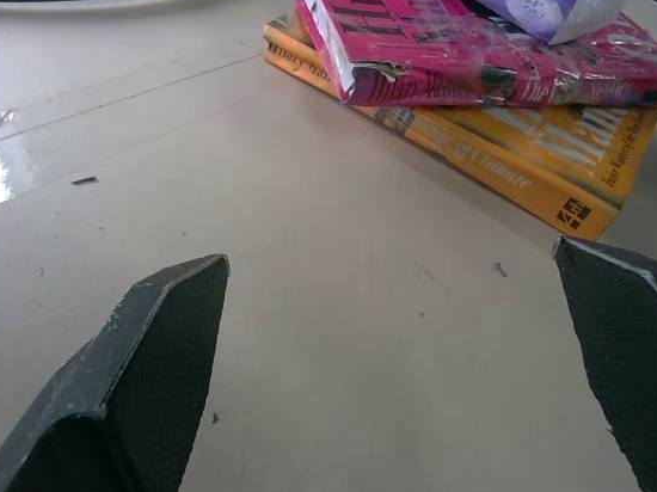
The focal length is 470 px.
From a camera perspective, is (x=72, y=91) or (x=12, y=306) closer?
(x=12, y=306)

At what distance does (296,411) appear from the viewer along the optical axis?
0.150 metres

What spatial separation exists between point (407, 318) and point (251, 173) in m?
0.099

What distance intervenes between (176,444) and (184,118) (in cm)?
19.8

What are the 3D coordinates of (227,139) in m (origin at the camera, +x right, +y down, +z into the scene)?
(-0.050, -0.053, 0.235)

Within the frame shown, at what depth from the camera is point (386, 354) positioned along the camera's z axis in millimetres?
169

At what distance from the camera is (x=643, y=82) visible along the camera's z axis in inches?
10.02

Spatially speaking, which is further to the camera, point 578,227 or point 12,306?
point 578,227

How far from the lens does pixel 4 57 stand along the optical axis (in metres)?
0.249

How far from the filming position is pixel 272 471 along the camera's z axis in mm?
137

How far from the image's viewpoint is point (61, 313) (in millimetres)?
159

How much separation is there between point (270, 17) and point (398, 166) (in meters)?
0.166

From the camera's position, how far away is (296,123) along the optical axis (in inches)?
10.00

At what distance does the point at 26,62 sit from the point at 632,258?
28.7cm

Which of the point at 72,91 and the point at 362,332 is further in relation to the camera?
the point at 72,91

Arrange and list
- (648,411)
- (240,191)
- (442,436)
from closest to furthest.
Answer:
1. (648,411)
2. (442,436)
3. (240,191)

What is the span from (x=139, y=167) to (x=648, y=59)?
0.283 metres

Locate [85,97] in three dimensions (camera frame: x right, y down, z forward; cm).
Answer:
(-12.1, -7.5, 23.9)

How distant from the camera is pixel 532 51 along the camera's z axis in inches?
9.56

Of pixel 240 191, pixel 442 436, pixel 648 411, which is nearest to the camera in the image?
pixel 648 411

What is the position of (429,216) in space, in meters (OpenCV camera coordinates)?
(0.048, -0.014, 0.223)

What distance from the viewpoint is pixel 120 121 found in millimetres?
231

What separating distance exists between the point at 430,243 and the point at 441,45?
0.330 feet
